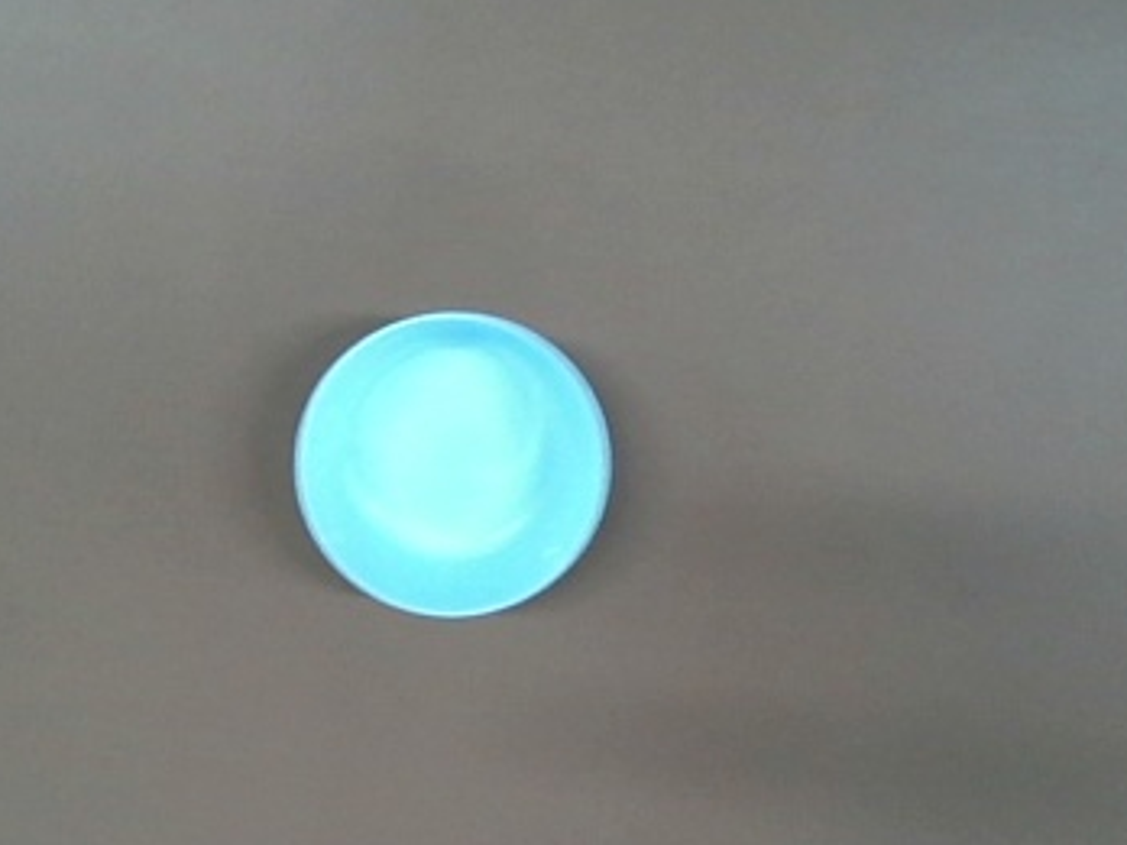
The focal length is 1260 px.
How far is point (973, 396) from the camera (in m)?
0.519
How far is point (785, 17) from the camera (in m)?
0.477
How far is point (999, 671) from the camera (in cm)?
55.5
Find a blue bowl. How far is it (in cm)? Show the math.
Pixel: (455, 432)
Endpoints: (296, 464), (610, 464)
Apparent size = 610 − 296 = 314 px
True size ≈ 12.3 cm
Depth = focal length × true size ÷ apparent size = 1260 × 12.3 ÷ 314 = 49.4 cm
